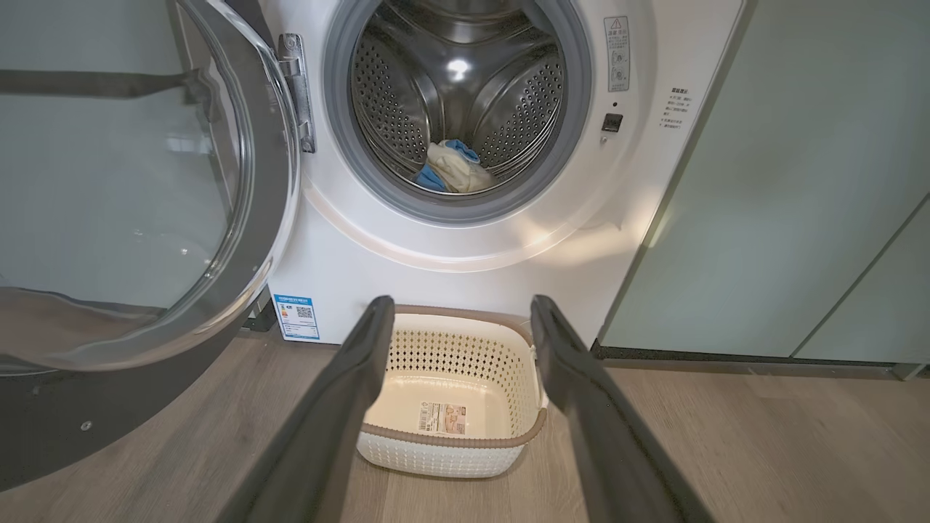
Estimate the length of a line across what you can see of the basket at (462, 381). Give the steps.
Physical size ~ 24.9 cm
Endpoints: (439, 476), (480, 313)
Size in pixels = sqrt((480 - 439)**2 + (476 - 313)**2) = 168 px
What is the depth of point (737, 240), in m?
0.528
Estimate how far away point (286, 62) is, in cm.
39.4
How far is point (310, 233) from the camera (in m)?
0.538
